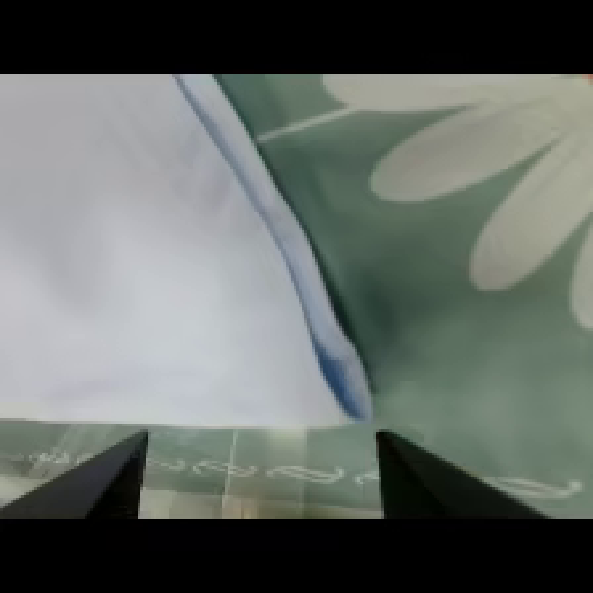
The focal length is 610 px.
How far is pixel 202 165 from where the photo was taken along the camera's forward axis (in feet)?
0.529

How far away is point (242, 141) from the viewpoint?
0.498 feet

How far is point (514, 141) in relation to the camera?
0.131 meters

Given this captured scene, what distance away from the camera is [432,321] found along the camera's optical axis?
0.176 meters

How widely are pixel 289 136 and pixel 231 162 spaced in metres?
0.018

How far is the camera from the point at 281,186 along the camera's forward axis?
16.0 centimetres

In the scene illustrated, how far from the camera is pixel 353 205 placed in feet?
0.513

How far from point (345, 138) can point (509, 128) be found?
3.6 centimetres

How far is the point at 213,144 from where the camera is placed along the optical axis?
155 mm

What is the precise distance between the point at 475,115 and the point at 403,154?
0.018 meters

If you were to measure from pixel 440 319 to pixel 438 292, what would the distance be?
0.010m

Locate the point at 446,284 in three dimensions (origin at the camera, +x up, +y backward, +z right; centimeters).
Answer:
(1.2, -16.5, 5.1)

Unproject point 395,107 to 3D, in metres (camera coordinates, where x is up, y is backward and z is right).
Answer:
(0.049, -0.134, 0.031)

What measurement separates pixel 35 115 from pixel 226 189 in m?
0.058

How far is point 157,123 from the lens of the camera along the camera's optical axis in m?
0.157

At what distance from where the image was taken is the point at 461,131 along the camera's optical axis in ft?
0.436

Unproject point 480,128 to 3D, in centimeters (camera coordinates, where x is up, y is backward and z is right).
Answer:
(4.3, -13.1, 4.8)
